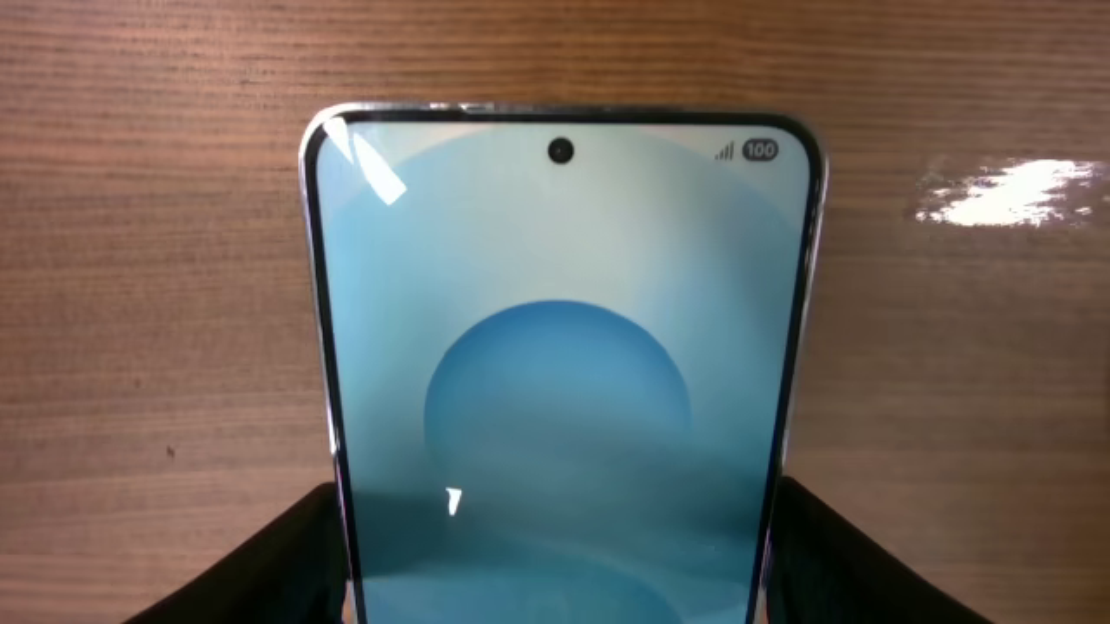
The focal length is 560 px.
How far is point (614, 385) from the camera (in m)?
0.085
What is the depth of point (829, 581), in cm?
6.7
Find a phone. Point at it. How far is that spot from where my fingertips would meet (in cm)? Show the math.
Where the fingertips would meet: pixel (550, 512), depth ≈ 9.5 cm
Phone: pixel (564, 250), depth ≈ 8.0 cm
Forward = object depth - fingertip depth = 8.0 - 9.5 = -1.5 cm
Right of the fingertips ≈ 0.2 cm
Down from the fingertips ≈ -4.3 cm
Straight-line distance = √(forward² + right² + down²) = √((-1.5)² + 0.2² + (-4.3)²) = 4.6 cm
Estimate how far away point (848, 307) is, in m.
0.164
